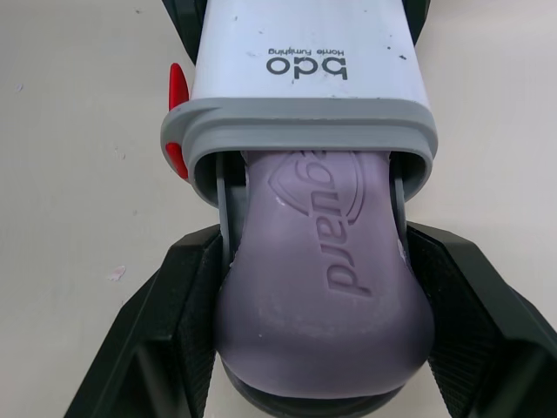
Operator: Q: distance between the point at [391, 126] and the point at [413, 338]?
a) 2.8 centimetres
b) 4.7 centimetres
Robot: b
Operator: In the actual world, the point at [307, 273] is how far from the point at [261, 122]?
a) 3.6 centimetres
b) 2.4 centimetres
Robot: a
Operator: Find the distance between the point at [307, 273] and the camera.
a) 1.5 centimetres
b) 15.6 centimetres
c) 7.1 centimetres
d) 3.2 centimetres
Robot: c
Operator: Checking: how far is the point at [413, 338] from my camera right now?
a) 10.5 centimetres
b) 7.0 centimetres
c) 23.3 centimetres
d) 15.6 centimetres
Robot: b
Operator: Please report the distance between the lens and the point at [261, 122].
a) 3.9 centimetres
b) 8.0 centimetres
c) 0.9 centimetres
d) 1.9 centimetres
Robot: b
